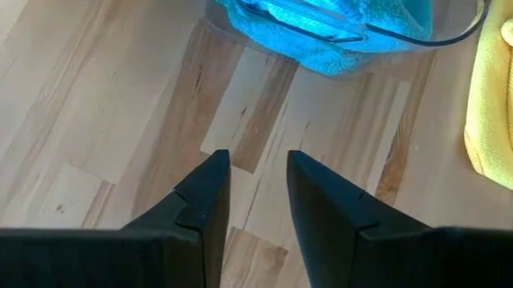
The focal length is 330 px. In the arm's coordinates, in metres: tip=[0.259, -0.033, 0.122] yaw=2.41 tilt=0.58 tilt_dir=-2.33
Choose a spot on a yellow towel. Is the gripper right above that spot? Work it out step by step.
Yellow towel: pixel (507, 129)
Going straight down, the gripper lands at: (245, 178)
Gap right in the picture ≈ 0.193 m
Gap up in the picture ≈ 0.034 m
Picture right, in the arm's axes = (cos(yaw), sin(yaw)) = (cos(2.41), sin(2.41)) = (-0.744, 0.668)
Picture up, in the arm's axes = (-sin(yaw), cos(yaw)) = (-0.668, -0.744)
Move = gap right * picture right + gap up * picture up = 0.193 * (-0.744, 0.668) + 0.034 * (-0.668, -0.744) = (-0.166, 0.104) m
Target = tip + move = (0.259, -0.033) + (-0.166, 0.104) = (0.093, 0.071) m
Distance to move = sqrt((-0.166)^2 + 0.104^2) = 0.196 m
Lined up (within 0.02 m)? 0.196 >= 0.02, so no
